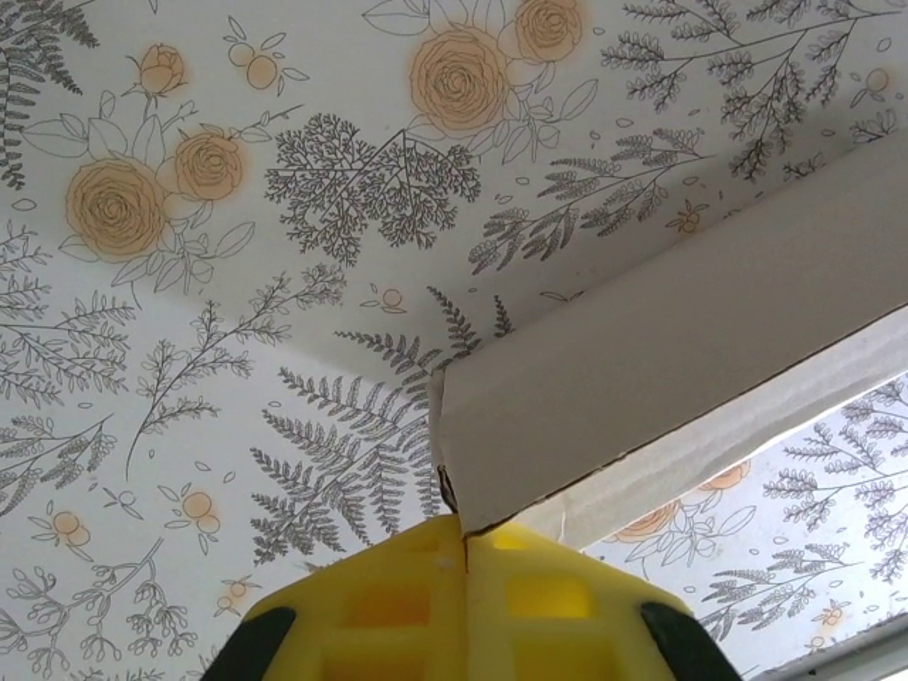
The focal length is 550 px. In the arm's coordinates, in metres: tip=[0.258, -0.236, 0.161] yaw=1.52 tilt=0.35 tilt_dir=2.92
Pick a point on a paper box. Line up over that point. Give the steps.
Paper box: at (616, 403)
Going straight down, the gripper lands at: (445, 386)
Offset right in the image ≈ 0.028 m
Offset up in the image ≈ 0.021 m (as if seen from straight overhead; perspective puts the point's pixel below the landing spot)
Image right, in the arm's axes = (cos(yaw), sin(yaw)) = (cos(1.52), sin(1.52)) = (0.051, 0.999)
Image up, in the arm's axes = (-sin(yaw), cos(yaw)) = (-0.999, 0.051)
Move = offset right * image right + offset up * image up = 0.028 * (0.051, 0.999) + 0.021 * (-0.999, 0.051) = (-0.020, 0.029) m
Target = tip + move = (0.258, -0.236) + (-0.020, 0.029) = (0.238, -0.207) m
Distance to move = sqrt((-0.020)^2 + 0.029^2) = 0.035 m
Lined up already (within 0.02 m)? 0.035 >= 0.02, so no
